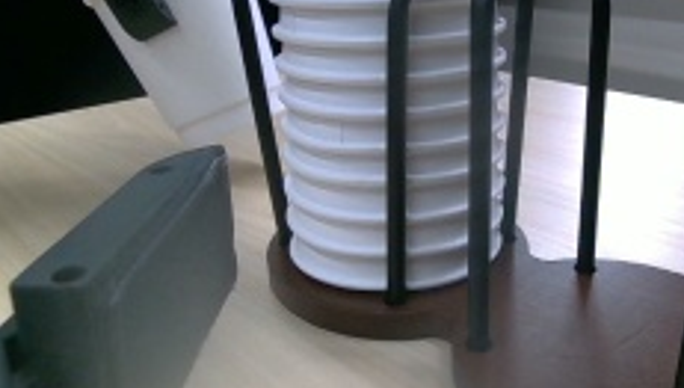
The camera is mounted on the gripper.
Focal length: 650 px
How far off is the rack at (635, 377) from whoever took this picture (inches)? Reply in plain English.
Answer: In this image, the depth of the rack at (635, 377) is roughly 7.2 inches.
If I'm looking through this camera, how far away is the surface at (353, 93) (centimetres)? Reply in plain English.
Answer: In camera coordinates, the surface at (353, 93) has a depth of 21.0 centimetres.
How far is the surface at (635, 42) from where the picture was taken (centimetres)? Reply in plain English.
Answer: From where the picture was taken, the surface at (635, 42) is about 148.9 centimetres away.
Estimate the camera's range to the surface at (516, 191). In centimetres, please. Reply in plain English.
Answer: Along the camera's viewing axis, the surface at (516, 191) is 25.2 centimetres out.
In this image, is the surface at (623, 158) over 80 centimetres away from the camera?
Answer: No
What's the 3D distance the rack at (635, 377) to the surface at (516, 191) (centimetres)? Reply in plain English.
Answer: The 3D distance between the rack at (635, 377) and the surface at (516, 191) comes to 9.0 centimetres.
